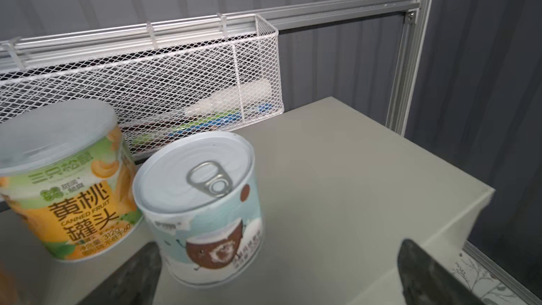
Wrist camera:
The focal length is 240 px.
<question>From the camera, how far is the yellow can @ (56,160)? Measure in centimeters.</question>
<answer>Around 13.8 cm</answer>
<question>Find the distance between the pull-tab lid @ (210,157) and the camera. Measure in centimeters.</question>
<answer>Around 16.1 cm</answer>
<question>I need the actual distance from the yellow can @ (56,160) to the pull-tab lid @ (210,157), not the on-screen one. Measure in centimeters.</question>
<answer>Around 8.6 cm</answer>
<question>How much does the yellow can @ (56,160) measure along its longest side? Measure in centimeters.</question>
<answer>Around 10.6 cm</answer>
